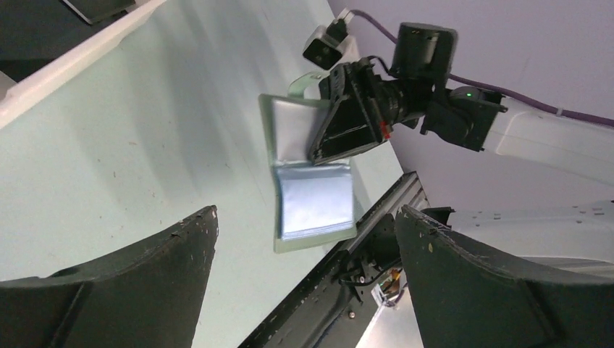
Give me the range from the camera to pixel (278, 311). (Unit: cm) 38.8 cm
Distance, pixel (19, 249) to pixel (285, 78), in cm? 40.4 cm
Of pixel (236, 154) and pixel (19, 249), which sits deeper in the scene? Pixel (236, 154)
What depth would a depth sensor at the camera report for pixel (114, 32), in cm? 26.8 cm
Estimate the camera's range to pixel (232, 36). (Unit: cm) 45.9 cm
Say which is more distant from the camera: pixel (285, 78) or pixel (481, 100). Pixel (285, 78)
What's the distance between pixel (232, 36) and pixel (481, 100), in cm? 34.8 cm
